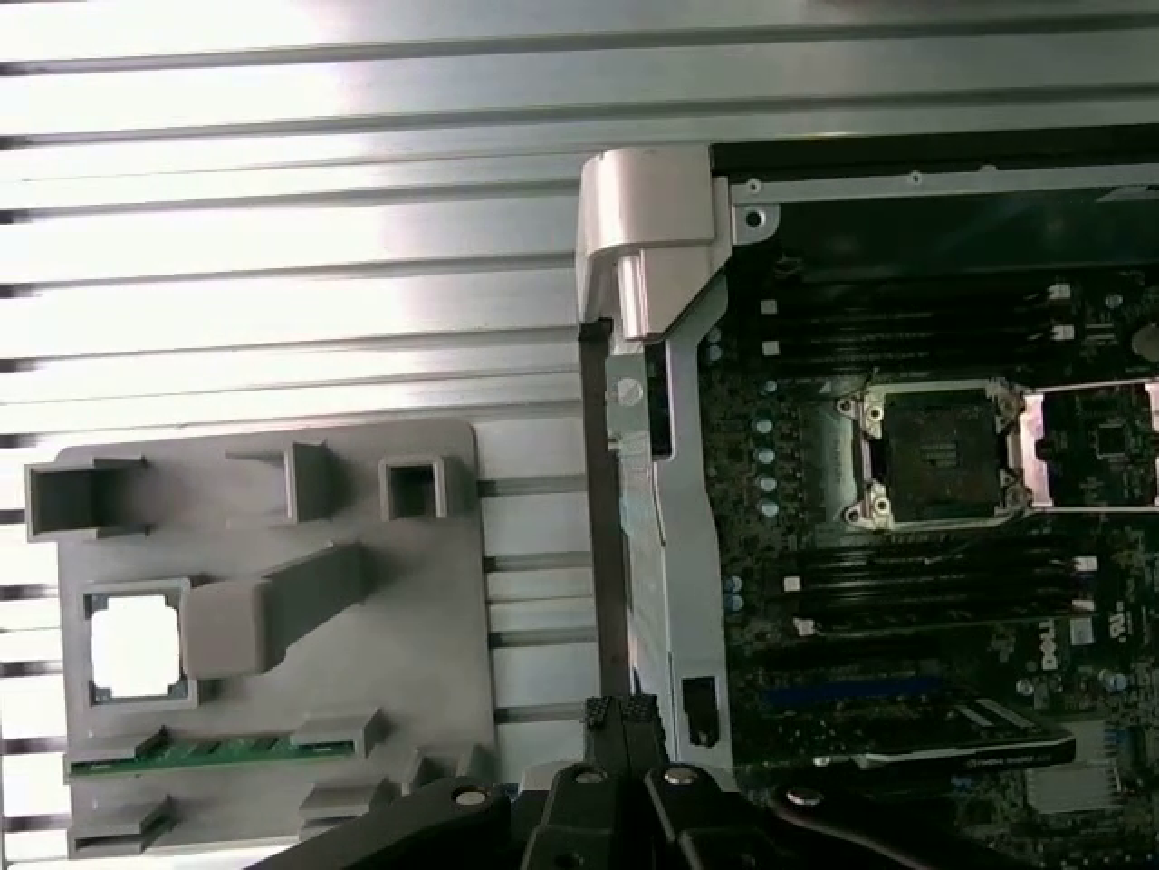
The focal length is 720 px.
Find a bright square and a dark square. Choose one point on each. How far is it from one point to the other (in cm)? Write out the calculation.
Bright square: pixel (134, 642), depth ≈ 35.2 cm
Dark square: pixel (933, 455), depth ≈ 36.3 cm
Difference in the image plane ≈ 41.0 cm
Depth difference = 36.3 − 35.2 = 1.1 cm
Total distance = √(difference in the image plane² + depth difference²) = √(41.0² + 1.1²) = 41.0 cm
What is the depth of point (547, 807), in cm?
10.0
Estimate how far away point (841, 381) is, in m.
0.364
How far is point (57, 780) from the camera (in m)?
0.370
